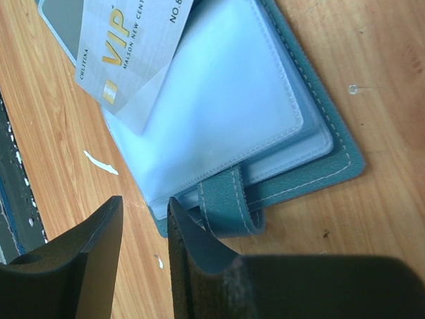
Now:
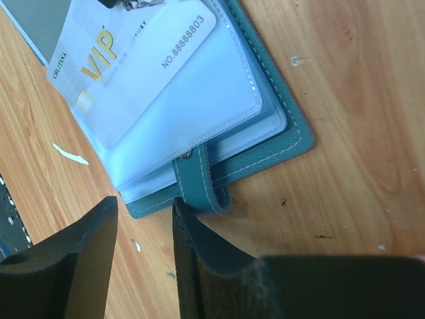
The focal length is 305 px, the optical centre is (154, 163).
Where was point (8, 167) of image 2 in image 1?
[35, 169]
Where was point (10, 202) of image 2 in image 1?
[33, 204]
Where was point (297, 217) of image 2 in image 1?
[339, 252]
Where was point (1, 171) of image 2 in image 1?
[27, 172]
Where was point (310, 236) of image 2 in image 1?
hidden
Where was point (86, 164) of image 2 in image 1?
[115, 174]
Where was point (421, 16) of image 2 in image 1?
out of view
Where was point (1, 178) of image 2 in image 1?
[26, 179]
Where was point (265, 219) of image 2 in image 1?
[303, 250]
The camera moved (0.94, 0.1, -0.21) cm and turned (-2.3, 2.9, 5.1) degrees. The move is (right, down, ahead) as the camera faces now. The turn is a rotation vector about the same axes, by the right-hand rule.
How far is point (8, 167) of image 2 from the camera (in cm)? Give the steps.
Same point in image 1: (35, 169)
Lens distortion: small
Corrected for the turn = (35, 169) rotated by (2.3, -2.9, -5.1) degrees = (17, 168)
Disparity in x = 17 − 8 = 9 px, too small to triangulate
Estimated depth ≈ 25.2 cm
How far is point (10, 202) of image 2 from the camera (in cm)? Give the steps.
Same point in image 1: (33, 204)
Lens distortion: small
Corrected for the turn = (33, 204) rotated by (2.3, -2.9, -5.1) degrees = (19, 204)
Disparity in x = 19 − 10 = 9 px, too small to triangulate
Estimated depth ≈ 27.4 cm
